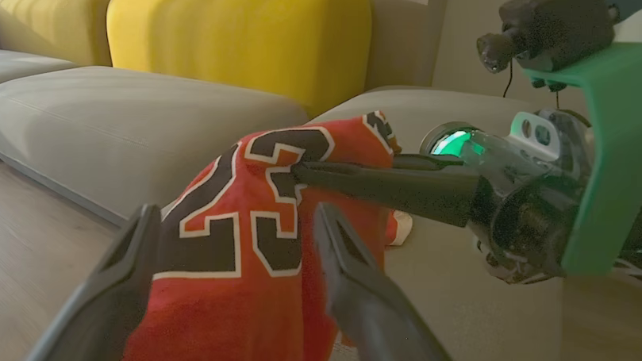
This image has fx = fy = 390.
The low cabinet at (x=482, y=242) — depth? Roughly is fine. no low cabinet visible
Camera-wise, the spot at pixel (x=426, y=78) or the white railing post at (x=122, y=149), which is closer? can't see any white railing post
Going by depth from the camera, is the spot at pixel (x=470, y=80) the nearer one relative to the spot at pixel (x=452, y=273)? Answer yes or no. no
